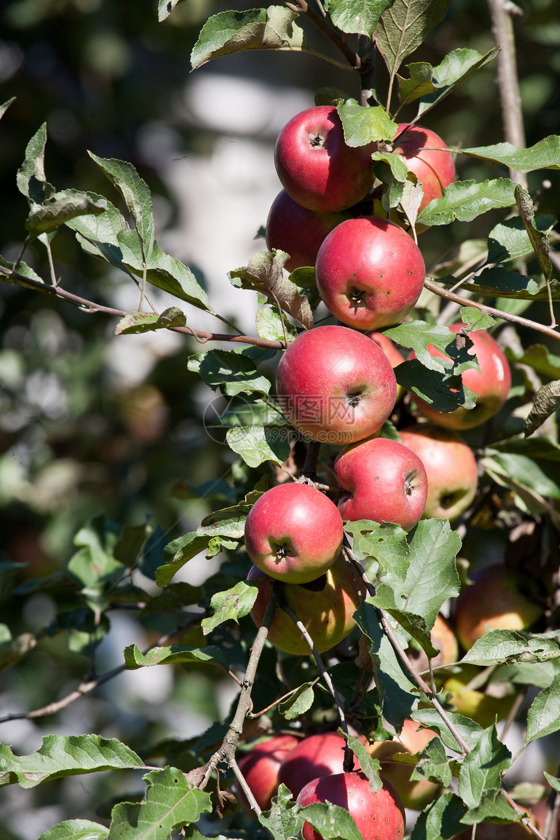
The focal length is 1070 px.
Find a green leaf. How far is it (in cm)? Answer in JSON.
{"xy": [388, 667], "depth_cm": 63.0}
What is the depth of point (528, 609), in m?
0.86
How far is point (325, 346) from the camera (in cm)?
63.0
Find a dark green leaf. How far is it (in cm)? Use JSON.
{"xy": [248, 34], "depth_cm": 64.7}
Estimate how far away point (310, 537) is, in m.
0.60
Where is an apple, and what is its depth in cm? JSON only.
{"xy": [335, 385], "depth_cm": 62.3}
